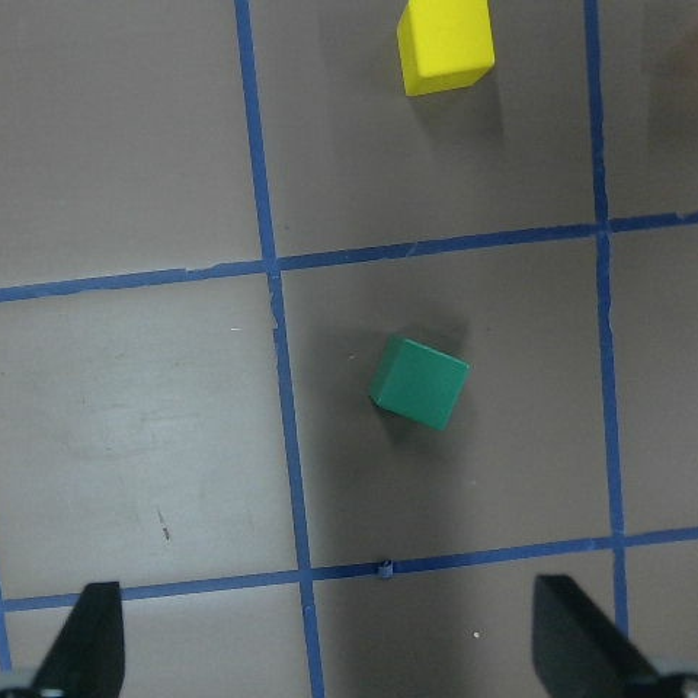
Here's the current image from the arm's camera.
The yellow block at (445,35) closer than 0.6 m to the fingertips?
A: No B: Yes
B
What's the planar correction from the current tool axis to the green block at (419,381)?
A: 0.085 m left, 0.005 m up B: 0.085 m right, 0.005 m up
B
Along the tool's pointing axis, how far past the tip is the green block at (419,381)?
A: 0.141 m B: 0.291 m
B
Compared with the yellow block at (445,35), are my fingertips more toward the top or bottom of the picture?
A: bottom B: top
A
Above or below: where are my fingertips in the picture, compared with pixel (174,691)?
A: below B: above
B
